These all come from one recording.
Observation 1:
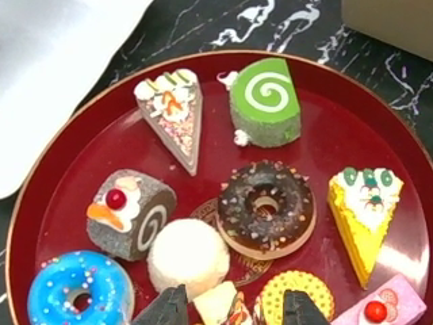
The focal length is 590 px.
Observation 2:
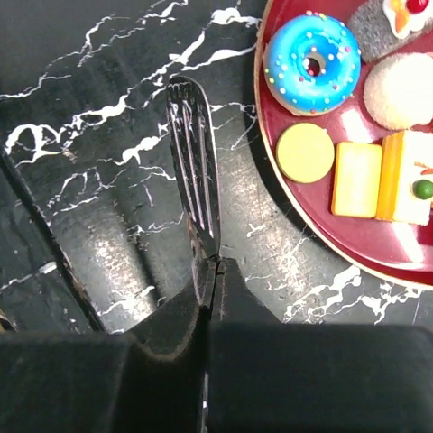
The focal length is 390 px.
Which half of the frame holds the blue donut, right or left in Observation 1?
left
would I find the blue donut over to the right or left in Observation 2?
right
